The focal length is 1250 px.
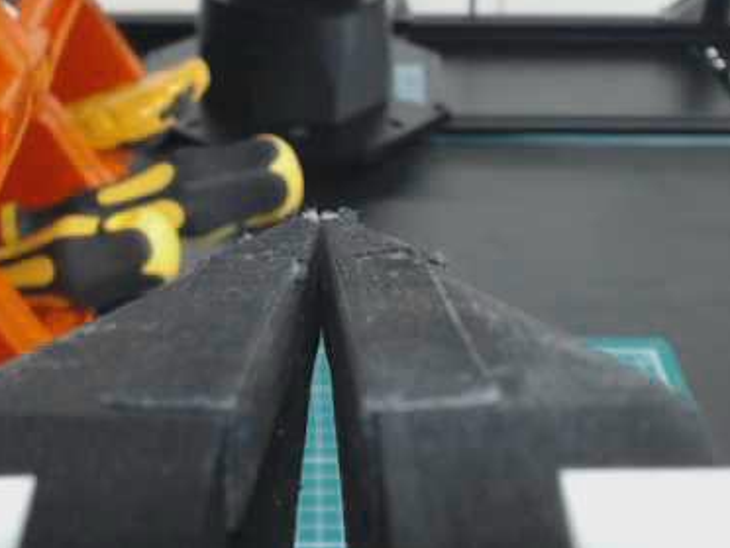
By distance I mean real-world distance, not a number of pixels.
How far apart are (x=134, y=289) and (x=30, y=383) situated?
0.314 m

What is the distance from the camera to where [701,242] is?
0.733 meters

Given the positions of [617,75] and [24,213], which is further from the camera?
[617,75]

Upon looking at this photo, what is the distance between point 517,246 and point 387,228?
76 mm

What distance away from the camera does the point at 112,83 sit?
1.697 ft

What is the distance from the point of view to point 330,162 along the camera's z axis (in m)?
0.769

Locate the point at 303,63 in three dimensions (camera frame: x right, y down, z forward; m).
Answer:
(-0.039, -0.132, 0.777)

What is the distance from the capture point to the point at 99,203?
39.9 cm

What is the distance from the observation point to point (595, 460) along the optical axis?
6.2 centimetres

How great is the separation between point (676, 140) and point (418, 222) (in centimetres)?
20.8

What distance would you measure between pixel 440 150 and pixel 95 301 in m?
0.466

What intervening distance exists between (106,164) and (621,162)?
0.433 m

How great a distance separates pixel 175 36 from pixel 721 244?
1.443 feet

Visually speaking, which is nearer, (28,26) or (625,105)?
(28,26)

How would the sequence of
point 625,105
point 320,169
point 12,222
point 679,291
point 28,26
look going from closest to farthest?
1. point 679,291
2. point 28,26
3. point 12,222
4. point 320,169
5. point 625,105

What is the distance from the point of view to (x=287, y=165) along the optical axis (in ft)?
1.334

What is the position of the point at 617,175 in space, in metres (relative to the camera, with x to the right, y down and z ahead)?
(0.160, -0.062, 0.795)

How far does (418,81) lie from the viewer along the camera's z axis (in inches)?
33.70

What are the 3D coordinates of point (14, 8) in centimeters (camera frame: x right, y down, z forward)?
(-10.1, -7.7, 35.6)

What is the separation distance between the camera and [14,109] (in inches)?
11.65

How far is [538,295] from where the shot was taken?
685mm

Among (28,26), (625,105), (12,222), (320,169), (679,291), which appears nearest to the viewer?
(679,291)
